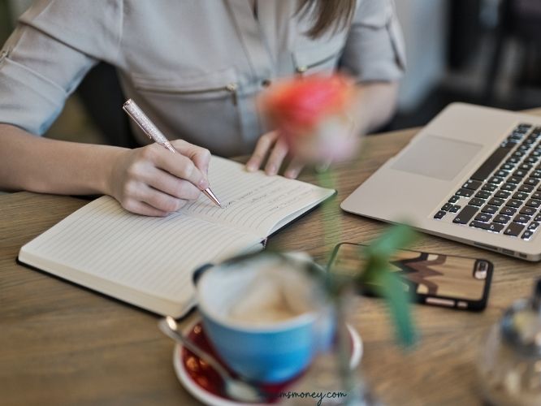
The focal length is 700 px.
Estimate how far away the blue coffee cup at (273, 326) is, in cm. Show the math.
Edges: (199, 310), (335, 311)
Physical size across the view ≈ 10.2 cm
Size in pixels = √((335 − 199)² + (311 − 310)²) = 136 px
Distance = focal length × physical size ÷ size in pixels = 700 × 10.2 ÷ 136 = 52.5 cm
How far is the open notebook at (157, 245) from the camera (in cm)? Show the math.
Edges: (18, 259), (333, 192)
Physical size across the view ≈ 34.4 cm
Size in pixels = √((333 − 18)² + (259 − 192)²) = 322 px
Distance = focal length × physical size ÷ size in pixels = 700 × 34.4 ÷ 322 = 74.8 cm
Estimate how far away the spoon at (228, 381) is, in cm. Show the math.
Edges: (159, 321), (259, 403)
Physical size across the view ≈ 10.3 cm
Size in pixels = √((259 − 159)² + (403 − 321)²) = 129 px
Distance = focal length × physical size ÷ size in pixels = 700 × 10.3 ÷ 129 = 55.9 cm
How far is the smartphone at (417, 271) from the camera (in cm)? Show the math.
Edges: (328, 265), (490, 286)
Physical size across the view ≈ 15.9 cm
Size in pixels = √((490 − 328)² + (286 − 265)²) = 163 px
Distance = focal length × physical size ÷ size in pixels = 700 × 15.9 ÷ 163 = 68.3 cm
